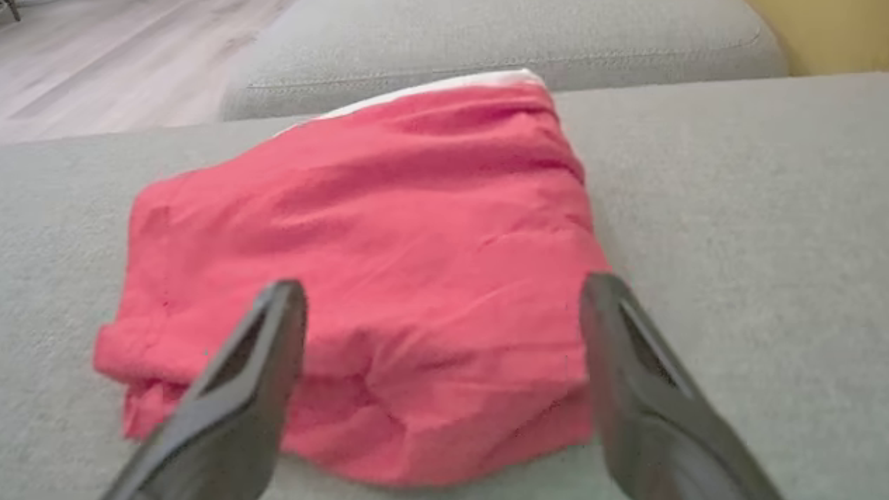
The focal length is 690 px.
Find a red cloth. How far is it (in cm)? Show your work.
Position in the image: (410, 202)
Edges: (105, 373), (599, 246)
Apparent size = sqrt((599 - 105)^2 + (373 - 246)^2) = 510 px
Physical size ≈ 16.3 cm
Depth = focal length * physical size / apparent size = 690 * 16.3 / 510 = 22.1 cm
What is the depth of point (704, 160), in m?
0.341
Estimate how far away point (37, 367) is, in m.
0.267
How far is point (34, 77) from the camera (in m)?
2.032
